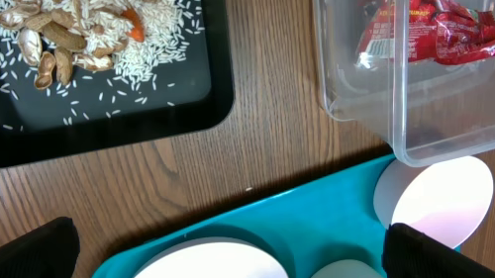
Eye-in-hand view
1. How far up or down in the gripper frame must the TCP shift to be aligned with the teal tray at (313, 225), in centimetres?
The gripper should go 18.0 centimetres down.
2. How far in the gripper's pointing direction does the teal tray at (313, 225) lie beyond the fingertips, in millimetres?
191 millimetres ahead.
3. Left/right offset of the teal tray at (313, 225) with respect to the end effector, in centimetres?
About 8.8 centimetres right, I think.
